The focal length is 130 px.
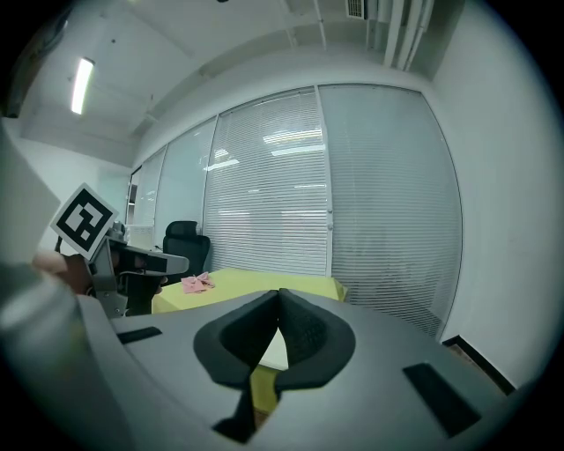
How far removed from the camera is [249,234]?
0.949 metres

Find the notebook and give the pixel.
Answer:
[274,351]

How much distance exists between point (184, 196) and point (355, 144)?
1.613 metres

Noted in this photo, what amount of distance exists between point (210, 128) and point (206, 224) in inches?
42.78

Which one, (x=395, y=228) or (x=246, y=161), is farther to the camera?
(x=246, y=161)

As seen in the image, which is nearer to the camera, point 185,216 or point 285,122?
point 285,122

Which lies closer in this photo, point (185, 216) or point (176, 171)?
point (185, 216)

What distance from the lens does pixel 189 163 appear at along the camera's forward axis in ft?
4.035

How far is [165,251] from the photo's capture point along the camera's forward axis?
95.3 cm

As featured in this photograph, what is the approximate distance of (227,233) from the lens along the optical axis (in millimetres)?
1004

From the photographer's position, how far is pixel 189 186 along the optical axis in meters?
1.191

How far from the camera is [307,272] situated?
817mm

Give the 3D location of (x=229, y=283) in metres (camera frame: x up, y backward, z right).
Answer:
(-0.325, -0.658, -0.286)

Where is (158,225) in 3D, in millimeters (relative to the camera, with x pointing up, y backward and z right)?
(-34, -1347, -1597)

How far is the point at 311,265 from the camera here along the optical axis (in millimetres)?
815

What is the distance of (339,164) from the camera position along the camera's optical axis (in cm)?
81.1

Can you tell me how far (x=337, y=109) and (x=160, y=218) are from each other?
220.7 cm

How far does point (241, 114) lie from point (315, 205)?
1193 millimetres
